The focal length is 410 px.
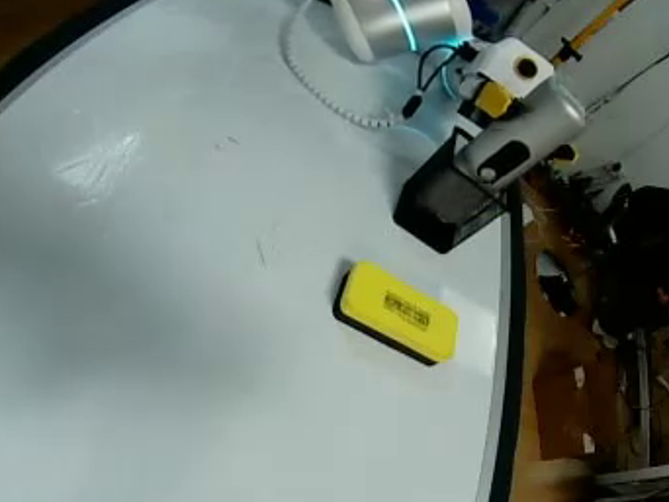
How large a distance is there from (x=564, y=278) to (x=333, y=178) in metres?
1.980

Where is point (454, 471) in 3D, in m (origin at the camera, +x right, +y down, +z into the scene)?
(0.108, 0.186, 0.309)

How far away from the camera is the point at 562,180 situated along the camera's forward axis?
2538 millimetres

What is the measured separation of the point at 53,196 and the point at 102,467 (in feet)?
0.705

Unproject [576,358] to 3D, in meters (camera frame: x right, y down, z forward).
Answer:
(1.232, 0.477, 1.782)

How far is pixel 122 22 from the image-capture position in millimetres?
420

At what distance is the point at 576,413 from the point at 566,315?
0.718 metres

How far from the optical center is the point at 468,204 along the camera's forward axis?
1.229 ft

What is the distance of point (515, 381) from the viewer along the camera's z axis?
392 mm

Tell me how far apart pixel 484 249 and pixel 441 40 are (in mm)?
312

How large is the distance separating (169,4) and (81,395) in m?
0.518

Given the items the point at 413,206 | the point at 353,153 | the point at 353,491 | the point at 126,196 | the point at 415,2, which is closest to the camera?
the point at 353,491

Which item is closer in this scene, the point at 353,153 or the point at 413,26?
the point at 353,153

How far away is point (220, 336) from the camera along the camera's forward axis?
0.283 m

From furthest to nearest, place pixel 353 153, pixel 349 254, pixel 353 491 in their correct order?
1. pixel 353 153
2. pixel 349 254
3. pixel 353 491

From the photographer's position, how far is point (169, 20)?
17.84 inches

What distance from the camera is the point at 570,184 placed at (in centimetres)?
254.5

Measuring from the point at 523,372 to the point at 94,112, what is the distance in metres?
0.514

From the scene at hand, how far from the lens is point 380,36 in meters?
0.524

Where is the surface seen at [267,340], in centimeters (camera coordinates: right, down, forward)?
(-5.0, 6.6, 29.7)

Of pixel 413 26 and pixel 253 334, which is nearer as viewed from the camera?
pixel 253 334

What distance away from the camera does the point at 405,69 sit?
2.043 feet
